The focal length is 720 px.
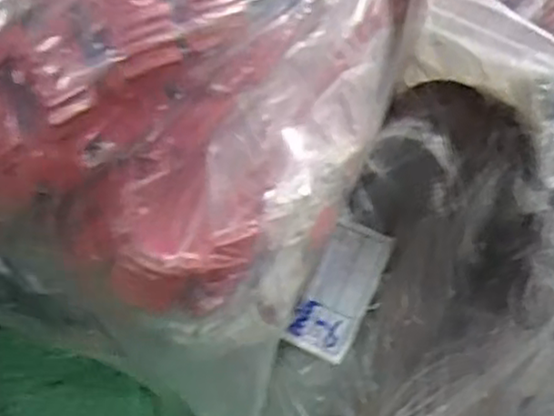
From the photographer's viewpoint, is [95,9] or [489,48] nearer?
[95,9]

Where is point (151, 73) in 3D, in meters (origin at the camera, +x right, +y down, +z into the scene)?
(-0.049, -0.052, 0.288)

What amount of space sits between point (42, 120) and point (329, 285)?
171 millimetres

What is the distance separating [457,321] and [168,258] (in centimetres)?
16.1

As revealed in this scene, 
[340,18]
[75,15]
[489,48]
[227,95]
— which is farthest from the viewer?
[489,48]

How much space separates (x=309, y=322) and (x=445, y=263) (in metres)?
0.076

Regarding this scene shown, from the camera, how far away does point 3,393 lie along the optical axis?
43.7 centimetres

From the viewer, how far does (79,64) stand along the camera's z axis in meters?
0.278

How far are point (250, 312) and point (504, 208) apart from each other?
0.147 metres

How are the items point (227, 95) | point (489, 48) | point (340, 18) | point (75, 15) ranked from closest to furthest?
point (75, 15)
point (227, 95)
point (340, 18)
point (489, 48)

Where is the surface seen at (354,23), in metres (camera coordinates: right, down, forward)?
(0.038, -0.090, 0.363)

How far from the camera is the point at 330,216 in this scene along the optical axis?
345 millimetres

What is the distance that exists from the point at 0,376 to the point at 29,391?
21 millimetres

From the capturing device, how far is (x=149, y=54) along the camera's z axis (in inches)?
11.25

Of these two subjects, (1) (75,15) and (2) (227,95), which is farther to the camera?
(2) (227,95)

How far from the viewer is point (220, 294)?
0.308 metres

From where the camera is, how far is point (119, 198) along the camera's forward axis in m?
0.297

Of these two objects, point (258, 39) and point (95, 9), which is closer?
point (95, 9)

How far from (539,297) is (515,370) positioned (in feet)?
0.136

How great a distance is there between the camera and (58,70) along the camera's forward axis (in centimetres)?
27.5

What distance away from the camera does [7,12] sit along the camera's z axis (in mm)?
273

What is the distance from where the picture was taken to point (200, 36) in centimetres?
29.4

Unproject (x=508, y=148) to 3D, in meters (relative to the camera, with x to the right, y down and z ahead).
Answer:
(0.122, -0.030, 0.383)
